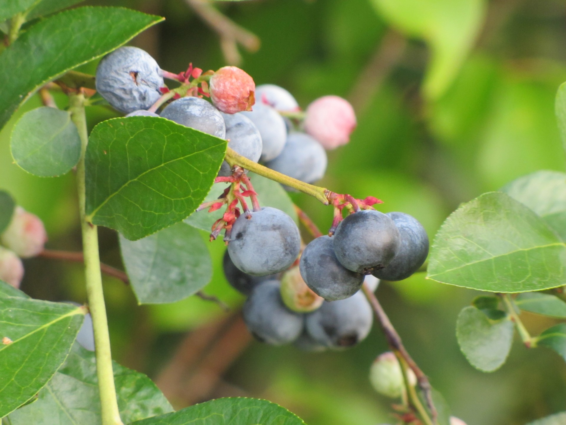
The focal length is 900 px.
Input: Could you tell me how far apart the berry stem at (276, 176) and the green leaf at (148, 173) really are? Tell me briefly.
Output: Looks like 2.5 cm.
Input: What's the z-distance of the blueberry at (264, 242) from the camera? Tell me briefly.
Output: Its depth is about 16.1 cm.
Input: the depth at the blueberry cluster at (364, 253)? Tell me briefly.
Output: Roughly 15.2 cm.
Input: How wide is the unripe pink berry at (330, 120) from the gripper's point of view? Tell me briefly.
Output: That'd be about 1.3 cm.
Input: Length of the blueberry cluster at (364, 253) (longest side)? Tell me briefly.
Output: I'd put the blueberry cluster at (364, 253) at 2.3 cm.
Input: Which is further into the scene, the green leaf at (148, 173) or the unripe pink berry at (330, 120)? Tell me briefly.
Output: Looks like the unripe pink berry.
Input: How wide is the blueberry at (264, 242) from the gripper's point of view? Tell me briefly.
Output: 1.3 cm, roughly.
